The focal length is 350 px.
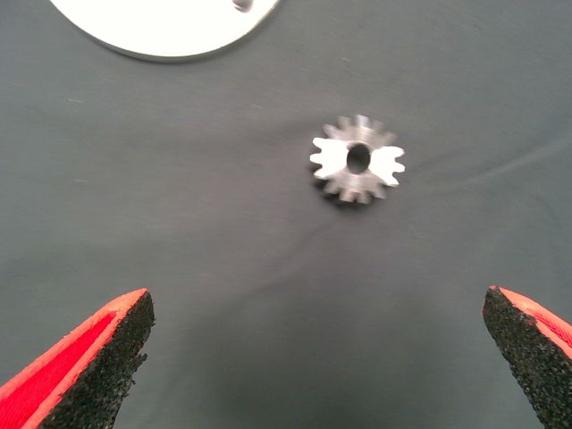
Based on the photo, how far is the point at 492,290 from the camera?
0.095 meters

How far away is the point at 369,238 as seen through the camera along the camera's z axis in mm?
182

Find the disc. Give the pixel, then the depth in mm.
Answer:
(165, 25), 170 mm

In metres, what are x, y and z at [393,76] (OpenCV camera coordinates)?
(0.056, -0.077, 0.183)

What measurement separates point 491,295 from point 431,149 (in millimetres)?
108

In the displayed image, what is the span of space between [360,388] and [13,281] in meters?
0.188

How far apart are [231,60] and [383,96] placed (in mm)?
82

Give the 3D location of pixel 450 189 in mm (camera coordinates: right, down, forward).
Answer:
(87, -17, 184)

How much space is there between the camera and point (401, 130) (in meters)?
0.183

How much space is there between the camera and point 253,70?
179mm

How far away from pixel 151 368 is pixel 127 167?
0.105m

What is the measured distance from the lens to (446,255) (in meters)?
0.184

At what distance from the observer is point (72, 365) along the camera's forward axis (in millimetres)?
67

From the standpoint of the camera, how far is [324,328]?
182 millimetres

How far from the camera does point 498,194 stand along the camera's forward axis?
18.6 centimetres
